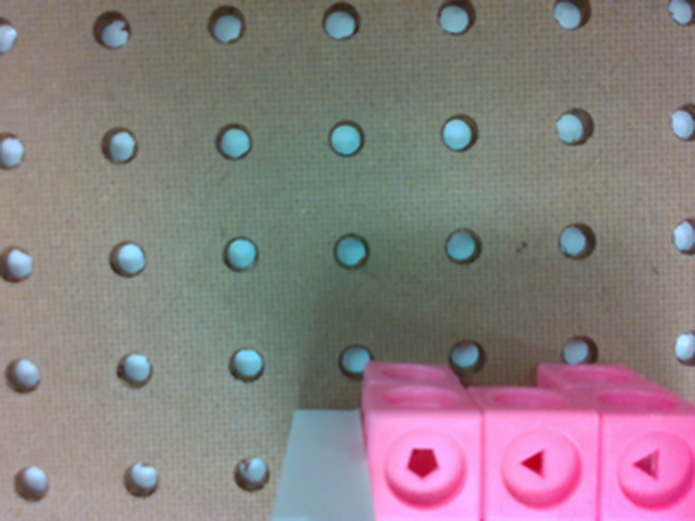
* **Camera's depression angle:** 86 deg
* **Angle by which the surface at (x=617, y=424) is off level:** 12 deg
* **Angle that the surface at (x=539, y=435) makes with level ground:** 6 deg
